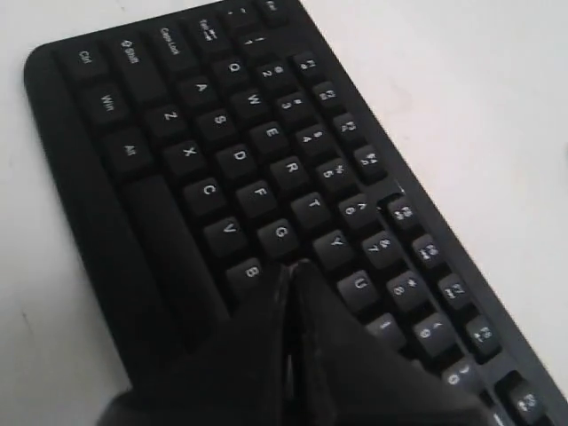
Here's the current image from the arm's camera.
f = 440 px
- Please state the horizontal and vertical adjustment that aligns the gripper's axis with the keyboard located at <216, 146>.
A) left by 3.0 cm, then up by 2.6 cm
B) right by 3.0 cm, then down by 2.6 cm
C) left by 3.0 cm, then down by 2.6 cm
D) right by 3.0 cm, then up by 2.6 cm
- A) left by 3.0 cm, then up by 2.6 cm
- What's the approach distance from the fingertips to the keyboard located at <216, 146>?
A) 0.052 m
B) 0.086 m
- B) 0.086 m
